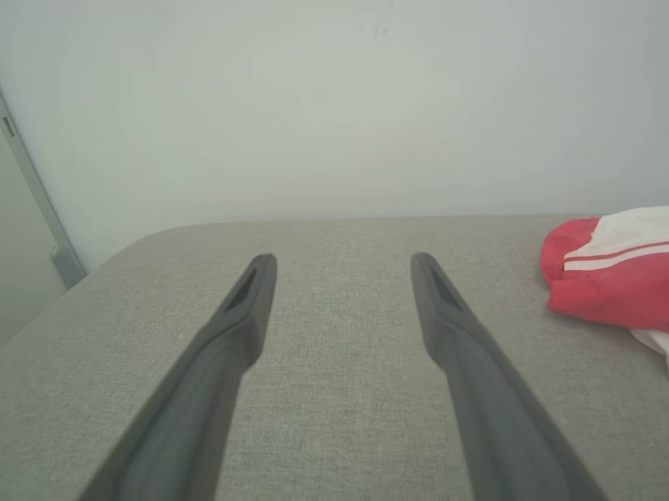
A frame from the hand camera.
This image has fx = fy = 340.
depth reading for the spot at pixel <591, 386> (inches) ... 9
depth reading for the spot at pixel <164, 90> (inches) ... 24
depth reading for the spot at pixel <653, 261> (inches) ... 9
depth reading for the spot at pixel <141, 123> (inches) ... 25
